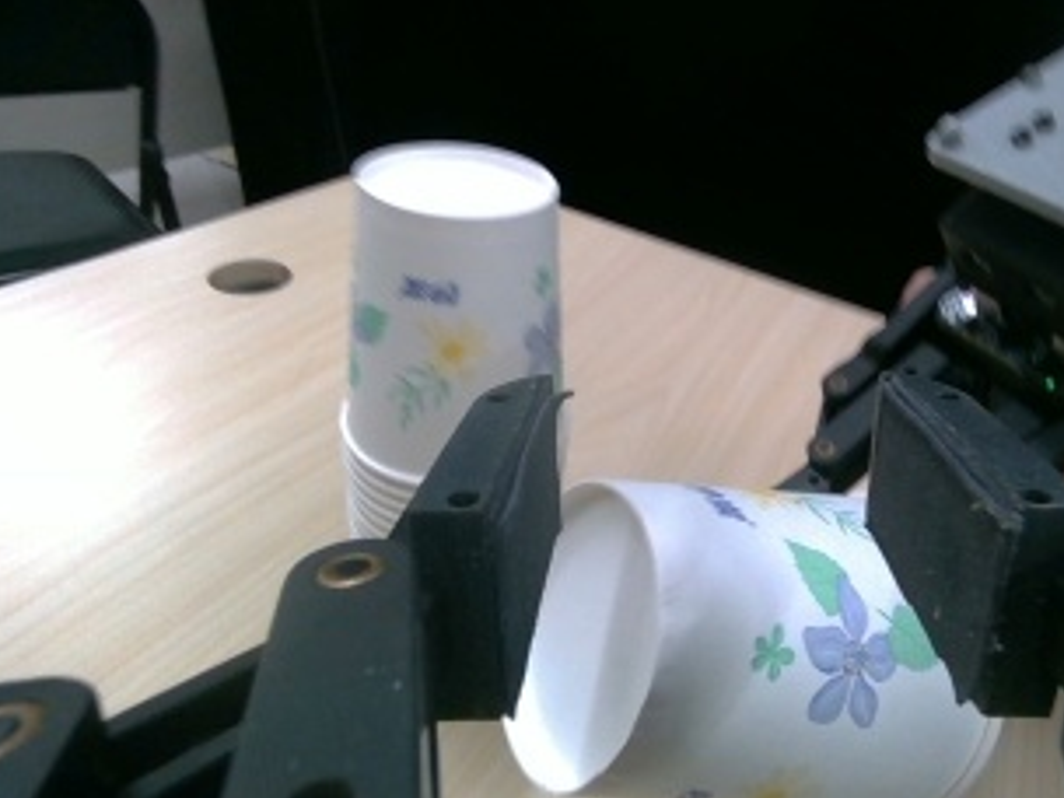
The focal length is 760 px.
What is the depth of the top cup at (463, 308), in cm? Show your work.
Real span ≈ 5.4 cm
Endpoints: (354, 305), (557, 311)
Span in the image = sqrt((557 - 354)^2 + (311 - 305)^2) = 203 px
Depth = focal length * real span / span in the image = 760 * 5.4 / 203 = 20.2 cm
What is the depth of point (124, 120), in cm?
155.3
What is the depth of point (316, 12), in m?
1.30
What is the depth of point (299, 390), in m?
0.40
